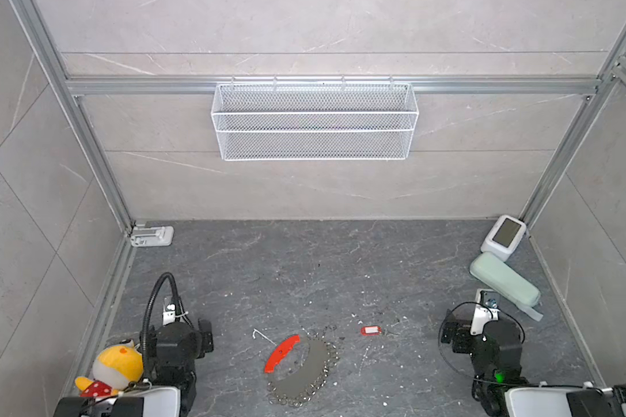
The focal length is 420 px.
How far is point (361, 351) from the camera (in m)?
0.970
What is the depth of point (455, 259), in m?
1.154
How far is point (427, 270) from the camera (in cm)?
112.4
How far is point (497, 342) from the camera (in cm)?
71.3
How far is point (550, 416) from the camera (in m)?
0.580
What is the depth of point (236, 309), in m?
1.043
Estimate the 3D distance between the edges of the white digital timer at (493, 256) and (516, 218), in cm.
14.9
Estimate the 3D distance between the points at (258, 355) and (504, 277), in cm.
65.1
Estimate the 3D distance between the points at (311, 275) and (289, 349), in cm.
22.5
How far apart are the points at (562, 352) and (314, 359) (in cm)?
57.4
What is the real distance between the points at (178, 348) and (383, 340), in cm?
48.6
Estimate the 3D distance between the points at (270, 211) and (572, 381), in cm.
87.1
